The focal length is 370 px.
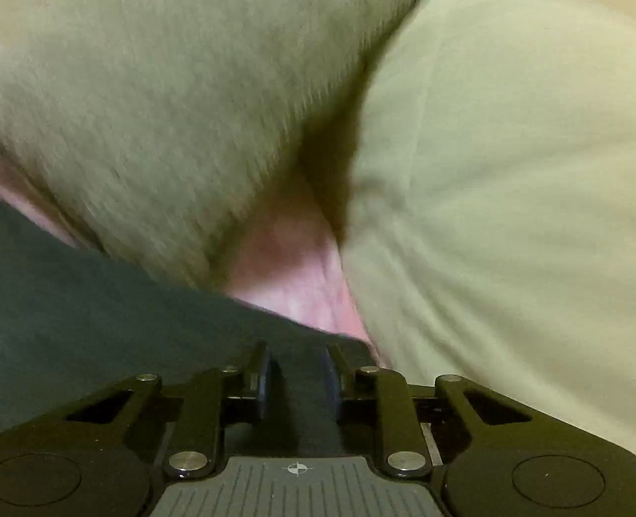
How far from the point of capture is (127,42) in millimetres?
199

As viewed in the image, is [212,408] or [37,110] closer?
[212,408]

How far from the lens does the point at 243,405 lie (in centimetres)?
8.5

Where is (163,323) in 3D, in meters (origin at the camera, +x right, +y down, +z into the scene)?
(-0.077, 0.033, 0.169)

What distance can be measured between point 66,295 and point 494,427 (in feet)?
0.674

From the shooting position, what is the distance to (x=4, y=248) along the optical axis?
178 mm

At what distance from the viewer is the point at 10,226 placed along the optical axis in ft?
0.633

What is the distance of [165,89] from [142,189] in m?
0.068

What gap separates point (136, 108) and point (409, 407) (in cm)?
22.6

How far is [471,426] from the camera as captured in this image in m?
0.065

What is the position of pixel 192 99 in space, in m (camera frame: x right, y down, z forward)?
(-0.078, -0.102, 0.207)

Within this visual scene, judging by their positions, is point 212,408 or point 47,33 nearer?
point 212,408

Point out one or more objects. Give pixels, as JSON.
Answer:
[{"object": "cream pillow", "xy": [522, 169]}]

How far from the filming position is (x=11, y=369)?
0.408ft

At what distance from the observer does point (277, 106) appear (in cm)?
23.4

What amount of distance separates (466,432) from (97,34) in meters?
0.311

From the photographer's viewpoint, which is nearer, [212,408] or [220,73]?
[212,408]

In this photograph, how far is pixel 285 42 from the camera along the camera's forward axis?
22.7 cm
